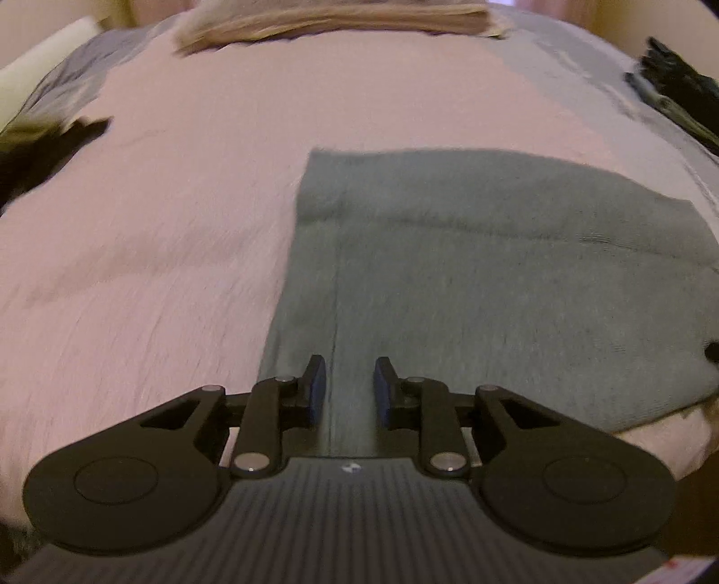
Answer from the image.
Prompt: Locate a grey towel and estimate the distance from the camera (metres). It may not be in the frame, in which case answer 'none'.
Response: (494,279), 0.176 metres

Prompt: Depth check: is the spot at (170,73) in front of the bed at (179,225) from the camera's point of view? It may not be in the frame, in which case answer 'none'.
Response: nope

